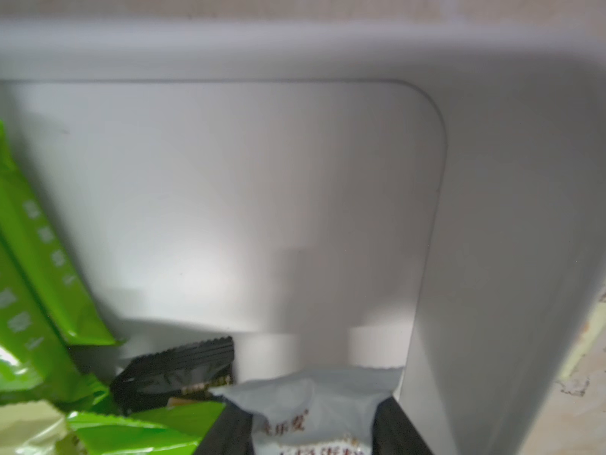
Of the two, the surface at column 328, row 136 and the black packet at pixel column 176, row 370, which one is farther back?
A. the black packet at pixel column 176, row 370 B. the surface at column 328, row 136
A. the black packet at pixel column 176, row 370
